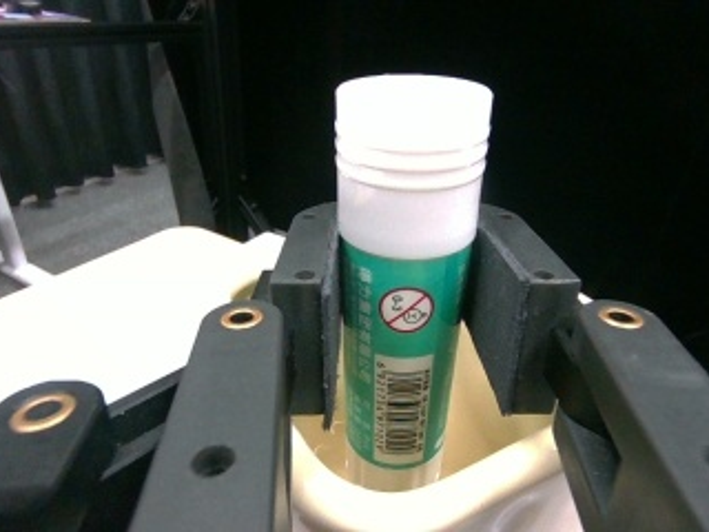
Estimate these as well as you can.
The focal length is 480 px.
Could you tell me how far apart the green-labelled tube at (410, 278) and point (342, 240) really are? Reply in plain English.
Roughly 17 mm in a straight line.
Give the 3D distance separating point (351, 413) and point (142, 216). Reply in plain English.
Straight line: 2082 mm.
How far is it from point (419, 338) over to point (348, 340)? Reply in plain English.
18 mm
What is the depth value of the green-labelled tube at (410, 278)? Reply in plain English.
Its depth is about 97 mm.
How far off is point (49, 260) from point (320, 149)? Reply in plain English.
Somewhere around 1077 mm.
